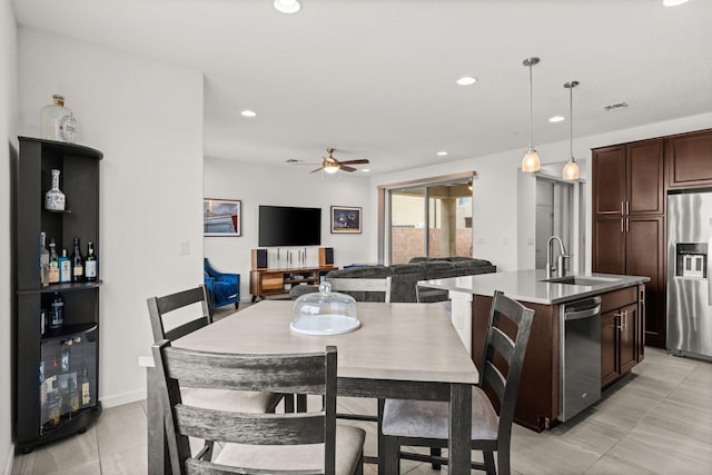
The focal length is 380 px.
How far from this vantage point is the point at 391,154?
20.2ft

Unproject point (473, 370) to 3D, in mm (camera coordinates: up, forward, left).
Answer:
(-369, 1042, -324)

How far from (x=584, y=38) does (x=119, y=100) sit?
10.4 feet

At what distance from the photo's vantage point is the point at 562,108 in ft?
12.6

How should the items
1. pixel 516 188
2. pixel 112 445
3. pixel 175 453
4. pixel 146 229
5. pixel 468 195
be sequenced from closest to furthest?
pixel 175 453 → pixel 112 445 → pixel 146 229 → pixel 516 188 → pixel 468 195

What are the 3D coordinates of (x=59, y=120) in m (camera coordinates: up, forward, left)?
(0.71, 2.28, 1.79)

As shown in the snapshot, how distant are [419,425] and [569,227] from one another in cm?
683

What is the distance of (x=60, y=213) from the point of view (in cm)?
237

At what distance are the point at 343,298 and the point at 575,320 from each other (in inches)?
64.4

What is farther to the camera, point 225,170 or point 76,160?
point 225,170

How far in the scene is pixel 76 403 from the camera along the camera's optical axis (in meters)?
2.30

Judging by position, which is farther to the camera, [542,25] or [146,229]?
[146,229]

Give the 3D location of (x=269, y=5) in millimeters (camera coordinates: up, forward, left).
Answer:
(1307, 2119, 485)

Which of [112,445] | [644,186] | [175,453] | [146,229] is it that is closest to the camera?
[175,453]

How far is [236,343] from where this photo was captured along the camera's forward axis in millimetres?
1274

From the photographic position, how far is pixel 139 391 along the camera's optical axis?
2680 millimetres

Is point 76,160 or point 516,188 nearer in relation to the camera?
point 76,160

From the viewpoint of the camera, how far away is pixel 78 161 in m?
2.43

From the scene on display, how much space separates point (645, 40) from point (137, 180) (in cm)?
359

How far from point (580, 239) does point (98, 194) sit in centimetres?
717

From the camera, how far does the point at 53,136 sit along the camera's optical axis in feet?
7.39

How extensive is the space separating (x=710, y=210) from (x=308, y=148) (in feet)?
15.6

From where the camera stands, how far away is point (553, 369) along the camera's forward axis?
2.22m
